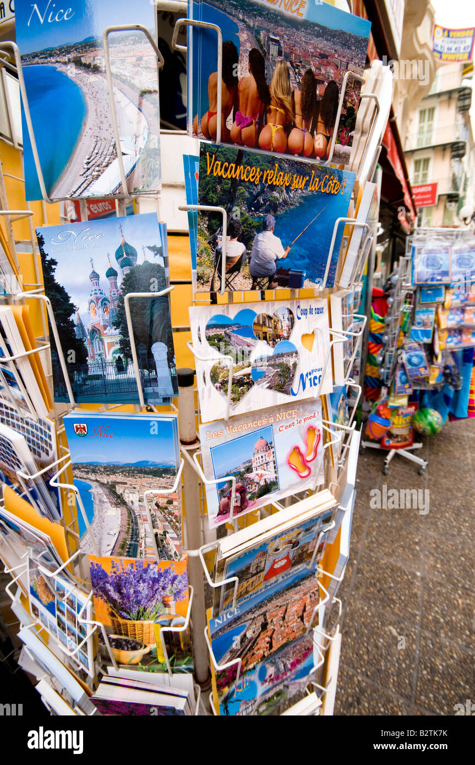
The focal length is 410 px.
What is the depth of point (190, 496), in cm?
43.9
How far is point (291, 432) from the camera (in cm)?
46.2
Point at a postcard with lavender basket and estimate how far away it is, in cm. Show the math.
Position in the image: (142, 610)
Endpoints: (118, 558), (173, 670)
Size in pixels = √((173 - 118)² + (670 - 558)²) = 125 px
Actual size ≈ 13.0 cm
Distance from the camera = focal length · actual size / size in pixels = 410 · 13.0 / 125 = 42.6 cm
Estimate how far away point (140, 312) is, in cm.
36.1
